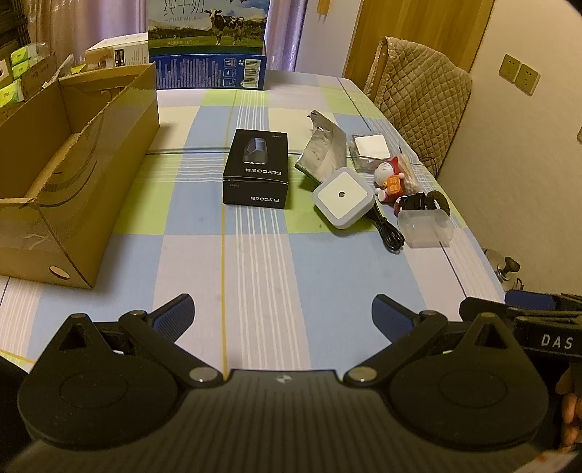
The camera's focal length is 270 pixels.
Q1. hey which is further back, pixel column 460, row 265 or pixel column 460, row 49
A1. Out of pixel column 460, row 265 and pixel column 460, row 49, the one further from the camera is pixel column 460, row 49.

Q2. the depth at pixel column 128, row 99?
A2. Relative to the camera, pixel column 128, row 99 sits at a depth of 27.6 centimetres.

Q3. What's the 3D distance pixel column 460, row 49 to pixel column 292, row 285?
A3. The Euclidean distance from pixel column 460, row 49 to pixel column 292, row 285 measures 102.3 centimetres.

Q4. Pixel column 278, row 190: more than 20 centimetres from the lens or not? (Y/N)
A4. Y

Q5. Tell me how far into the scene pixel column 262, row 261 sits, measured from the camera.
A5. Pixel column 262, row 261 sits 28.9 centimetres from the camera.

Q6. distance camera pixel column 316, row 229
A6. The depth of pixel column 316, row 229 is 33.1 centimetres.

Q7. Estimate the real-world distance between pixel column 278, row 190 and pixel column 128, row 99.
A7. Taking depth into account, pixel column 278, row 190 and pixel column 128, row 99 are 23.2 centimetres apart.

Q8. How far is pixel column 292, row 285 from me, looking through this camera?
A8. The estimated depth of pixel column 292, row 285 from the camera is 27.4 centimetres.

